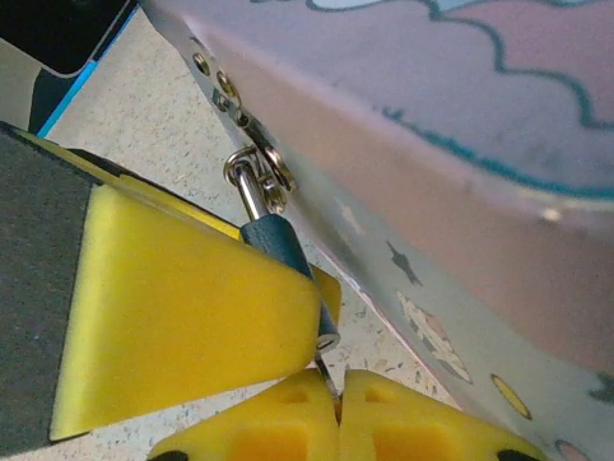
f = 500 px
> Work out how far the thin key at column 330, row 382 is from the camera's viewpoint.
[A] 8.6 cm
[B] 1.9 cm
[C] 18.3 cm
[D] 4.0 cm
[A]
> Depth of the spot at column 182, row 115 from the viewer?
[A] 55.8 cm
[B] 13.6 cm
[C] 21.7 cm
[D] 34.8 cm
[D]
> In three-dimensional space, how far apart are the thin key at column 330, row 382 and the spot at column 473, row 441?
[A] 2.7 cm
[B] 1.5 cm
[A]
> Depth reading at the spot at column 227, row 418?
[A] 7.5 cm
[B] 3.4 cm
[A]
